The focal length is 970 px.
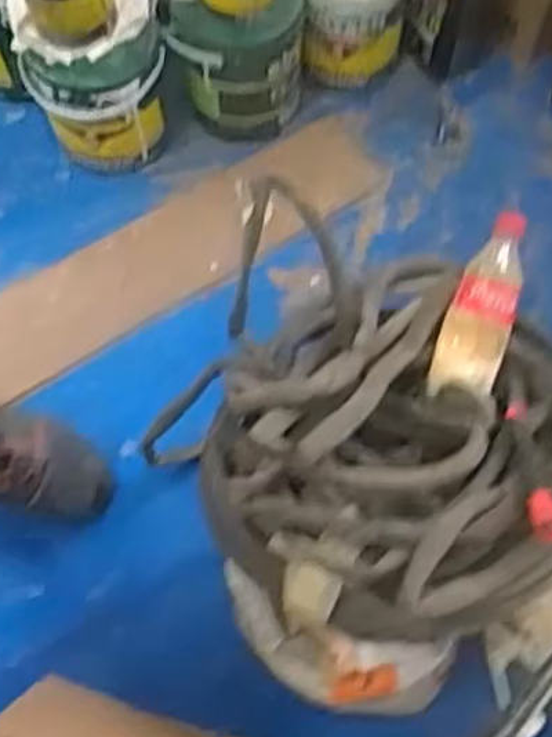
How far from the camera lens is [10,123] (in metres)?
1.436

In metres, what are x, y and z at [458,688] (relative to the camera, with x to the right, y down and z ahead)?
(0.203, 0.352, 1.069)

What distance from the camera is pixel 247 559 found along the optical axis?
2.802 ft

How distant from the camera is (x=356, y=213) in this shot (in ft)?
4.557

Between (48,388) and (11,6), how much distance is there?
1.595 ft

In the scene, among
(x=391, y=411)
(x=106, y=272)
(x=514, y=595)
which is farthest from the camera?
(x=106, y=272)

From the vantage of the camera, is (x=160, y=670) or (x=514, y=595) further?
(x=160, y=670)

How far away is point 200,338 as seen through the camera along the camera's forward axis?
4.254ft

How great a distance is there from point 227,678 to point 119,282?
1.731 ft

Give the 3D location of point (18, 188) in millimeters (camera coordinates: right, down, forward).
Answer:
(-360, -256, 1398)

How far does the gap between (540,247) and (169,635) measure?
77.8 centimetres

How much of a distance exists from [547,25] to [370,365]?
766 millimetres

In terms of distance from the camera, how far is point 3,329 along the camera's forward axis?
1.307 meters

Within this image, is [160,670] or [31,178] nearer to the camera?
[160,670]

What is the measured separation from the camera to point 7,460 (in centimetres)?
110.4

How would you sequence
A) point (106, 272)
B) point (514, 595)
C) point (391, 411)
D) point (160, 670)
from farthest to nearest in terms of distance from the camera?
point (106, 272) → point (160, 670) → point (391, 411) → point (514, 595)

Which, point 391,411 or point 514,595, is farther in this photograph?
point 391,411

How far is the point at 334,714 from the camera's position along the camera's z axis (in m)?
1.098

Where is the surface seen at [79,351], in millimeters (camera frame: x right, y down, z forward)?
(-256, -24, 1303)

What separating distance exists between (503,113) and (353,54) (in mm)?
254

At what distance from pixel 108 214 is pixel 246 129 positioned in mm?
236

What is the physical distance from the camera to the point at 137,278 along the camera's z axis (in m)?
1.319

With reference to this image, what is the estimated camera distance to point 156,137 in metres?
1.369
